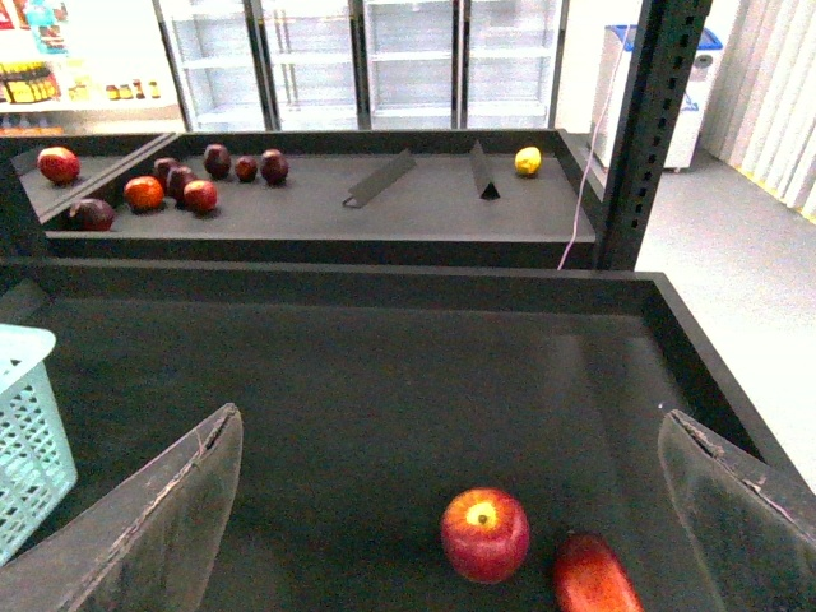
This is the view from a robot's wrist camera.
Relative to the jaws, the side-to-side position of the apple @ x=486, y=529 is 6.1 cm right.
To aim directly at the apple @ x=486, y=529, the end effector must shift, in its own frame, down.
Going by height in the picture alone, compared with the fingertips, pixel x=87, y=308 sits higher.
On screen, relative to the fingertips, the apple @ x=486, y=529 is lower.
